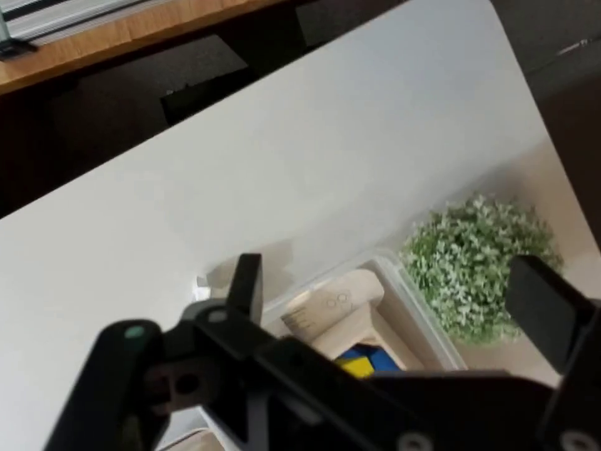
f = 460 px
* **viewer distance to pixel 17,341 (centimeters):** 50.1
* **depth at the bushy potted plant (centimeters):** 32.0
